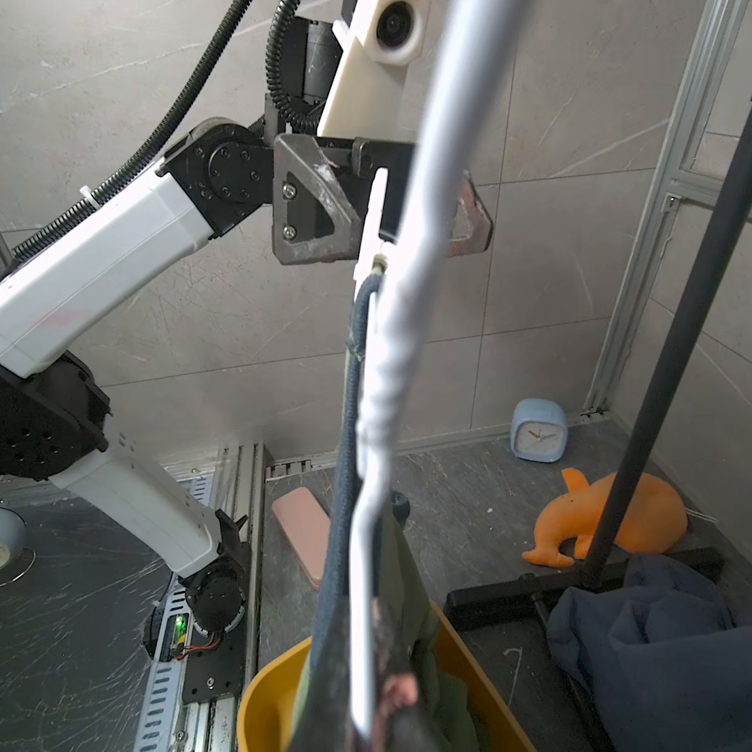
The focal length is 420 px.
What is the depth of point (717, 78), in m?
0.590
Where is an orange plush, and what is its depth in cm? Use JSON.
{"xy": [653, 514], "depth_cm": 58.1}
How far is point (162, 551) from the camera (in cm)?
45.2
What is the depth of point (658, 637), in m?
0.433
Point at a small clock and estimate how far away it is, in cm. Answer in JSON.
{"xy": [537, 429], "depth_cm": 73.7}
